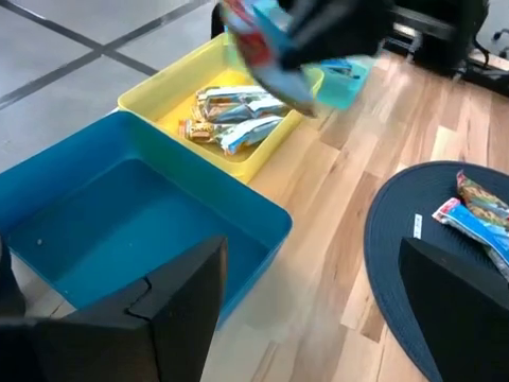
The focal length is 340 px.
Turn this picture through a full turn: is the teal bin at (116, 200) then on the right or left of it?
Left
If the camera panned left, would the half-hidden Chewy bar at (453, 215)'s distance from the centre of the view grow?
Yes
